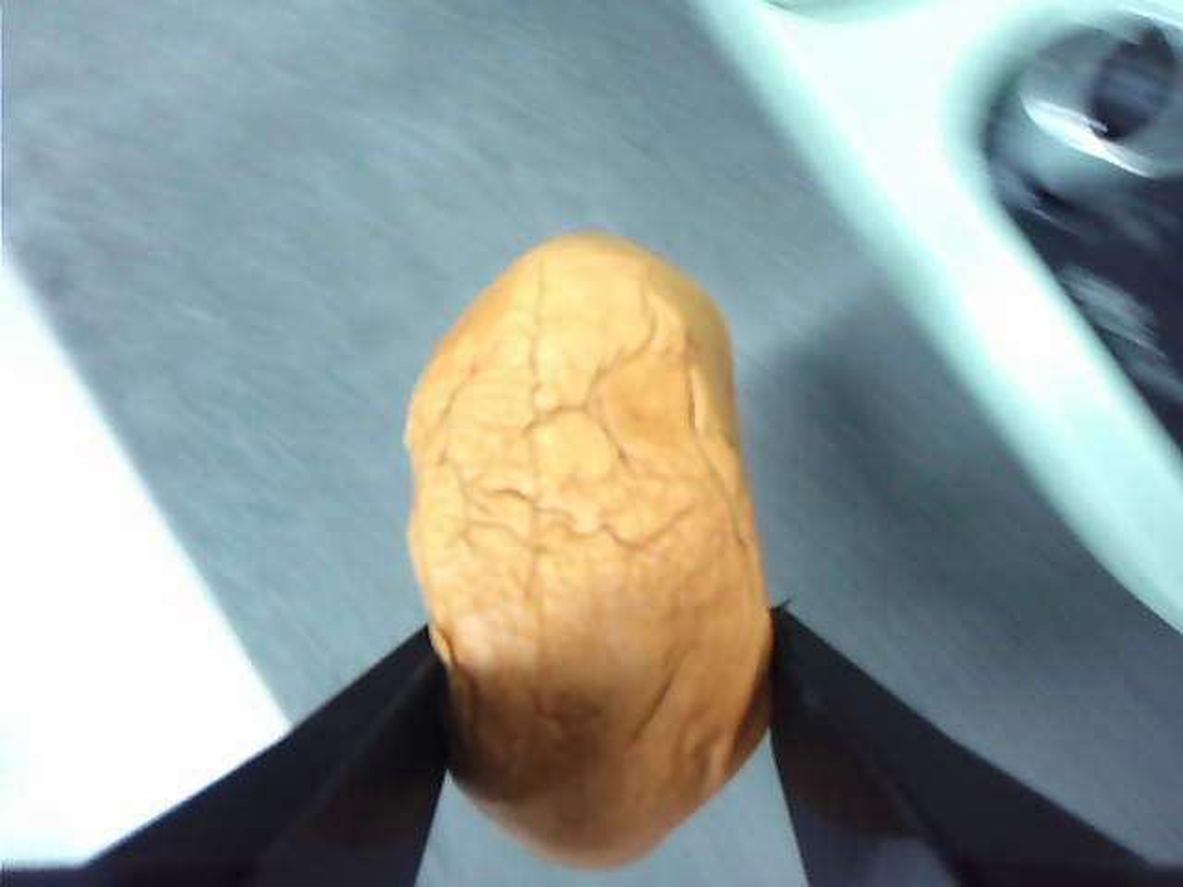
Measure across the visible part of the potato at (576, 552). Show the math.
Physical span ≈ 4.4 cm
Edge pixels: (417, 577), (755, 526)
Apparent span = sqrt((755 - 417)^2 + (577 - 526)^2) = 342 px
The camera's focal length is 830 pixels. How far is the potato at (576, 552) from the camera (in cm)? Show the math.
Distance from the camera = focal length * physical span / apparent span = 830 * 4.4 / 342 = 10.7 cm
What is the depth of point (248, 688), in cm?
24.9
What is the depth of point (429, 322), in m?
0.252
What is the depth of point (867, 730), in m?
0.086
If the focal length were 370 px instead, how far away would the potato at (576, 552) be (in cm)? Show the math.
Distance from the camera = focal length * physical span / apparent span = 370 * 4.4 / 342 = 4.8 cm
